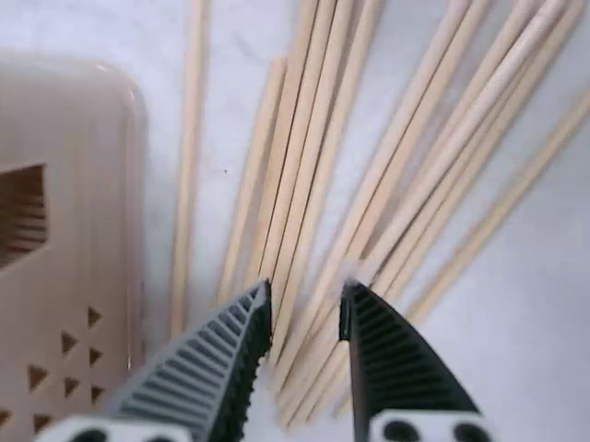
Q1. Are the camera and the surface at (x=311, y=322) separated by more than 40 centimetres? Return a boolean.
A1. False

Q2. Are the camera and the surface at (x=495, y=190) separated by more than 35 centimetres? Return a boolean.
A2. False

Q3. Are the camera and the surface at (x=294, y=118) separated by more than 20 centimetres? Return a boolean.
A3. False

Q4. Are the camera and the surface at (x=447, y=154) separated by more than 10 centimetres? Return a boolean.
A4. True

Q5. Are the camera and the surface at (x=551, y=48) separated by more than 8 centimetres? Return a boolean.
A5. True

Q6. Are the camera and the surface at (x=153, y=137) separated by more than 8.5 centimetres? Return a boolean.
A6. True

